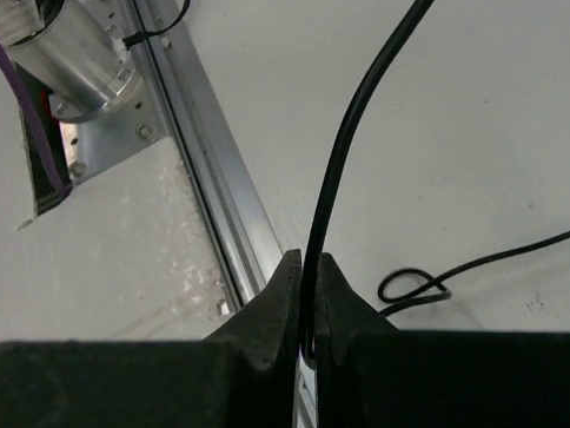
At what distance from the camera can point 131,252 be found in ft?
1.070

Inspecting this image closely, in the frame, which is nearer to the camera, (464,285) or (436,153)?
(464,285)

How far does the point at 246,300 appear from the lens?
0.291 m

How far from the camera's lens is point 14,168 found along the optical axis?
0.400 m

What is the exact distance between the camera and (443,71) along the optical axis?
306mm

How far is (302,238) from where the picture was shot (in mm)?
293

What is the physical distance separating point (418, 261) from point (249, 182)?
0.127m

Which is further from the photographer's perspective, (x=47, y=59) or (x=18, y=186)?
(x=18, y=186)

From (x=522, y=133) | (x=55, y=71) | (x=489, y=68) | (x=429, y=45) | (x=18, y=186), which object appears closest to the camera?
(x=522, y=133)

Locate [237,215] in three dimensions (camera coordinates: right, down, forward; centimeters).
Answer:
(-3.2, 0.1, 31.6)

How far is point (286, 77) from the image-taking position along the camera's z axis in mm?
346

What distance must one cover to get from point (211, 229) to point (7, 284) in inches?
6.43

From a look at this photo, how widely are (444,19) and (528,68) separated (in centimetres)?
7.2

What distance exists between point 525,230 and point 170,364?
0.261m

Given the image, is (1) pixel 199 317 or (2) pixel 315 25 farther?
(2) pixel 315 25

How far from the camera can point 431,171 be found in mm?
283

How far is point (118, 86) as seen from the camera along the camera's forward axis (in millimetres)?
372

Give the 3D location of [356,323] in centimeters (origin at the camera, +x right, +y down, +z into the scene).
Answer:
(1.4, 2.1, 8.9)

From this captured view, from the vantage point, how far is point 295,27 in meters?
0.363

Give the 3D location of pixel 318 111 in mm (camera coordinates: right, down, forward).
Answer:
(24, -73, 326)

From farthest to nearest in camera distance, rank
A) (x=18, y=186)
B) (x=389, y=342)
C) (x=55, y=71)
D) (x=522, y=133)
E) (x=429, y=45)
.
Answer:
(x=18, y=186), (x=55, y=71), (x=429, y=45), (x=522, y=133), (x=389, y=342)

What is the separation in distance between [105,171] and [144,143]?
0.038m

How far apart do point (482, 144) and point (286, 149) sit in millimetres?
129
